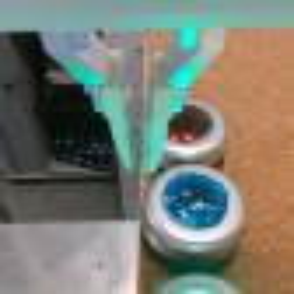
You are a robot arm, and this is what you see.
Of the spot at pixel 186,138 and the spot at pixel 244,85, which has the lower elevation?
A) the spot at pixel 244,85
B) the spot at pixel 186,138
A
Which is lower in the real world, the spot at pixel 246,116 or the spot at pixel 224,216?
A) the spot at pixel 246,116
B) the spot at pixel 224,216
A
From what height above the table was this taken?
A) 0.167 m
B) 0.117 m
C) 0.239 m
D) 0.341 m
C
